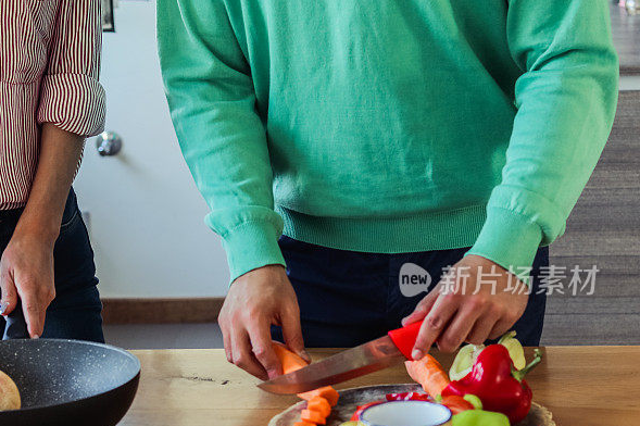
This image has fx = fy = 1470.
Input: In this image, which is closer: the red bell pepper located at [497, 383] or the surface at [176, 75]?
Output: The red bell pepper located at [497, 383] is closest.
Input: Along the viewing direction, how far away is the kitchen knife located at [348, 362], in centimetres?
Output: The depth is 157.5 cm.
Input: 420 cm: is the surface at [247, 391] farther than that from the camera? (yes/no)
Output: no
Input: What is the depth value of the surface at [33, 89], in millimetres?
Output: Maybe 1978 mm.
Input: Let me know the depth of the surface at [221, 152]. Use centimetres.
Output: Its depth is about 181.4 cm.
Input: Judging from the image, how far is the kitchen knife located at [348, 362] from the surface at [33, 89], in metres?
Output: Around 0.654 m, point to point.
